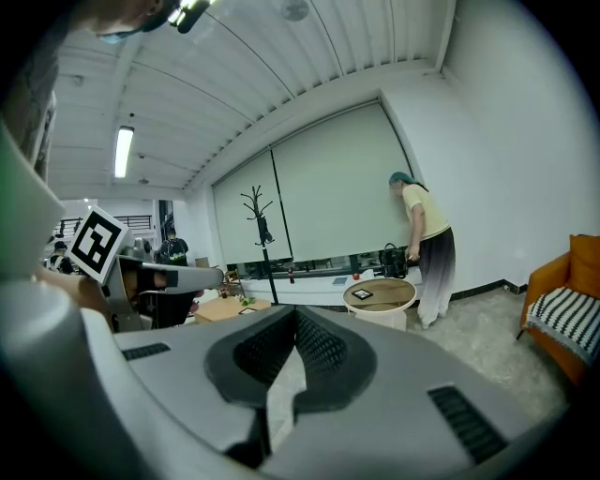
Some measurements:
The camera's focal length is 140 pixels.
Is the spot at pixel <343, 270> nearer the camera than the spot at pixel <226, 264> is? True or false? True.
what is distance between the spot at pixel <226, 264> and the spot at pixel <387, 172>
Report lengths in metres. Roughly 3.33 m.
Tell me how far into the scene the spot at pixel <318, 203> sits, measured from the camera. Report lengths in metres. Roughly 1.82 m.
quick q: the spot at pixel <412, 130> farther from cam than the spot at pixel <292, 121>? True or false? False.
